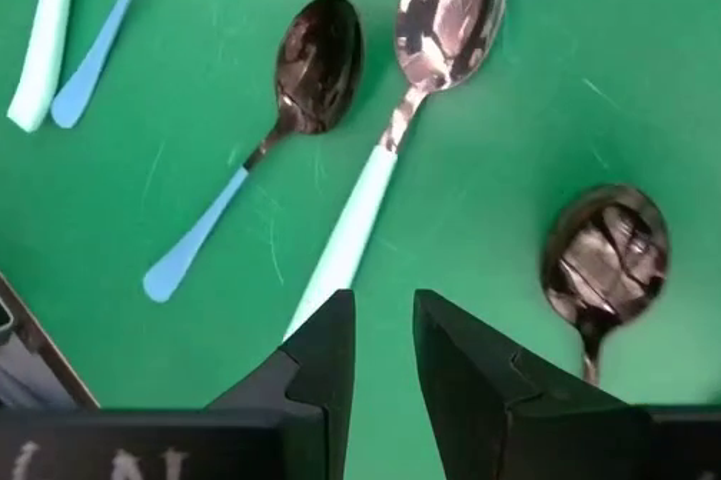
1. If the gripper stays put, must the blue-handled dark spoon at pixel (302, 86) move to the right to align with it? (Y/N)
Y
2. If the goal is to close the gap to the blue-handled dark spoon at pixel (302, 86), should the gripper travel up or down in the image?
up
3. Would the gripper fingertips undershoot the mint-handled spoon at pixel (386, 150) given a forward move of 2 in? (Y/N)
Y
4. Does the mint-handled spoon at pixel (386, 150) lie more than 0.3 in from the gripper's line of approach? (Y/N)
Y
